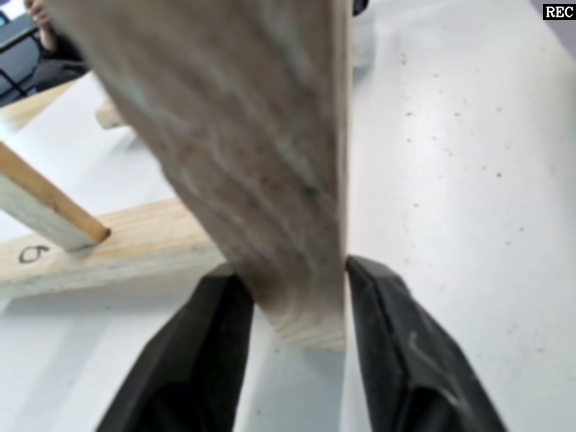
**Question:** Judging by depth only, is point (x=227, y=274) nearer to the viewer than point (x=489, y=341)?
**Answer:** Yes.

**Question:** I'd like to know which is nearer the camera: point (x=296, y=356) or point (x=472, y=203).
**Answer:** Point (x=296, y=356) is nearer.

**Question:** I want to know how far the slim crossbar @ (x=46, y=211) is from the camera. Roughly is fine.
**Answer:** That's 114 millimeters.

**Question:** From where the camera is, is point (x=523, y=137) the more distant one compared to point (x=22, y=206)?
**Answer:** Yes.

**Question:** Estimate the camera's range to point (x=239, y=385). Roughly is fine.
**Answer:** It's 76 millimeters away.

